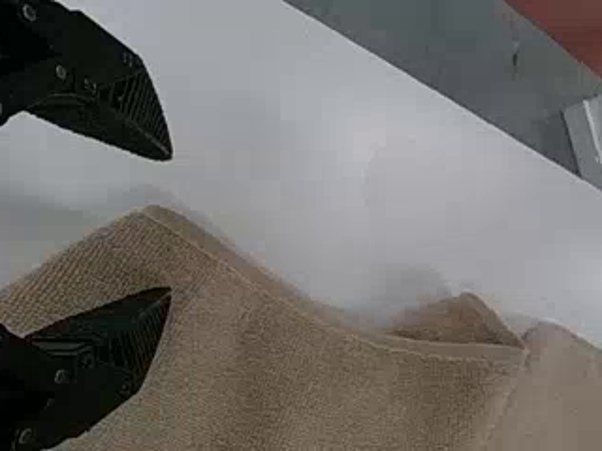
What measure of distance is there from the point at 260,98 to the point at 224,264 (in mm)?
120

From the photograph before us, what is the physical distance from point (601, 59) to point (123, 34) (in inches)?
102.92

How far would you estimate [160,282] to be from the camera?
20.0cm

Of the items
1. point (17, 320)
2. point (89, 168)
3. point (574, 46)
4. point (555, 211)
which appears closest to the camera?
point (17, 320)

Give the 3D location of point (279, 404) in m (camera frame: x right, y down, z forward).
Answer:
(-0.011, 0.090, 0.205)

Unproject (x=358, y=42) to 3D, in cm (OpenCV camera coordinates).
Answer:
(19.8, -63.2, 138.8)

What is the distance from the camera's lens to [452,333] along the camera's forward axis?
0.249m

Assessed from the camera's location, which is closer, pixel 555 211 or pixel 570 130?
pixel 555 211

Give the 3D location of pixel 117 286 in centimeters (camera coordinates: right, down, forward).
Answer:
(-8.6, 2.9, 19.4)

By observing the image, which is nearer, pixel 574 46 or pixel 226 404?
pixel 226 404

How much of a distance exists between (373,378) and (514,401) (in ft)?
0.420

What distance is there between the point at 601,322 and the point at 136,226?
0.406 meters

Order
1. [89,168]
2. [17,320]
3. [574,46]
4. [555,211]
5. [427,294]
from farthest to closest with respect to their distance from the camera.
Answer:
1. [574,46]
2. [555,211]
3. [427,294]
4. [89,168]
5. [17,320]

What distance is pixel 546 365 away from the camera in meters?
0.300

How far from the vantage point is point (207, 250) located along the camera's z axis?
20.8 centimetres

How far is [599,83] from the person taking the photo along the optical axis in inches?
78.99

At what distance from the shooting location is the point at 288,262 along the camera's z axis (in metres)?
0.256

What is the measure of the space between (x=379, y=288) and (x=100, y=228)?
0.572 feet

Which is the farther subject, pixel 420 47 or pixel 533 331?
pixel 420 47

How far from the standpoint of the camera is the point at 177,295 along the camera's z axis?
0.201 meters

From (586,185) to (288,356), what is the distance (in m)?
0.366

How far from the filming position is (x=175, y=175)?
238mm

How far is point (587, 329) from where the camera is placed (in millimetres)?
356
